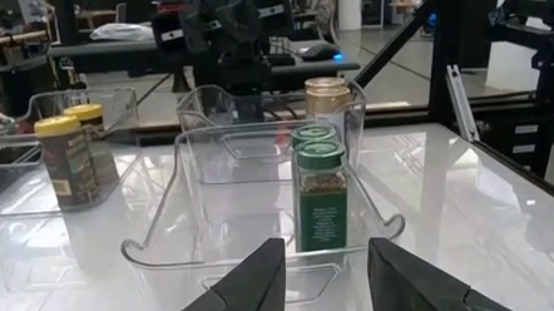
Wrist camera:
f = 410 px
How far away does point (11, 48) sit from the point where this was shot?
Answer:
431.0 cm
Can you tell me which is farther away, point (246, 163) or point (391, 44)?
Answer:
point (391, 44)
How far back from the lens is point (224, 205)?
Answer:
50.2 cm
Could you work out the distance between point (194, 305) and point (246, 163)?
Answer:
55.6 cm
